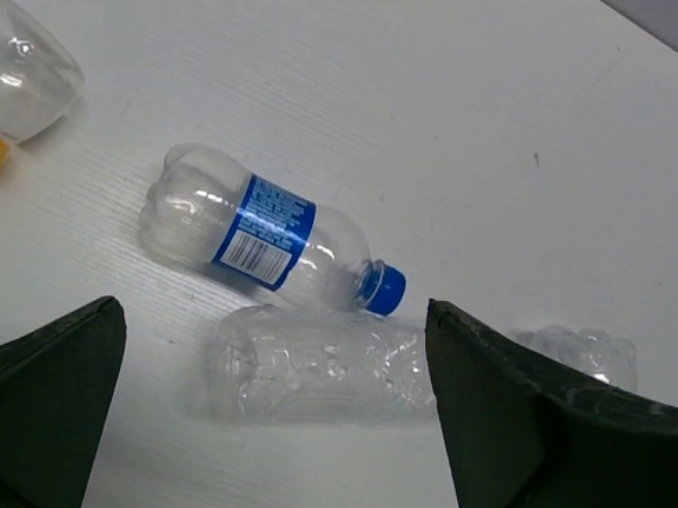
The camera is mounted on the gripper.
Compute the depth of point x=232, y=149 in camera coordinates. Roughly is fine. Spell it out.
Thirty-five centimetres
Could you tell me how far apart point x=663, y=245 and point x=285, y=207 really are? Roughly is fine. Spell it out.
Thirty-five centimetres
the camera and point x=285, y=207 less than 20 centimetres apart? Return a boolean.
False
